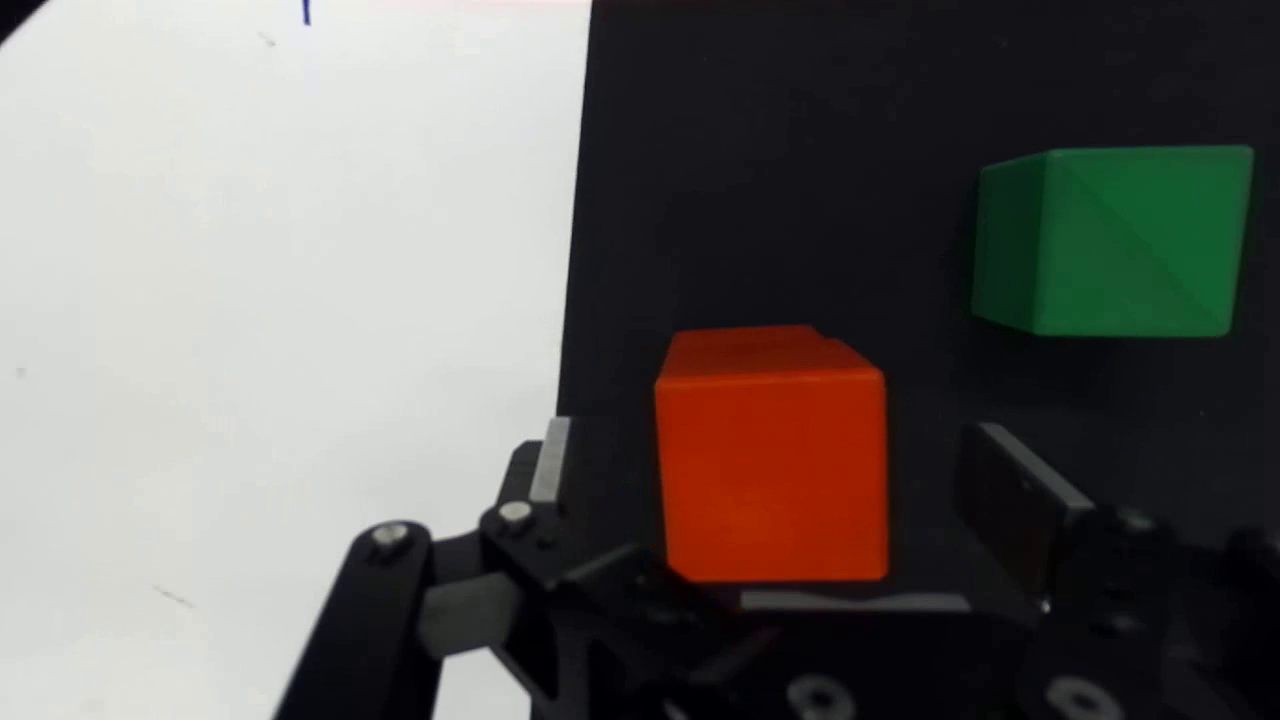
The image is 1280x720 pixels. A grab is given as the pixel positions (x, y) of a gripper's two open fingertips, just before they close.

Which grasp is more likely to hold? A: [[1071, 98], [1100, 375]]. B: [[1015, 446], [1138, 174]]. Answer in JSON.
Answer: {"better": "A", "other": "finger_hits_object"}

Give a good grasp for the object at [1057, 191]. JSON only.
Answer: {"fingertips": [[1014, 134], [1132, 354]]}

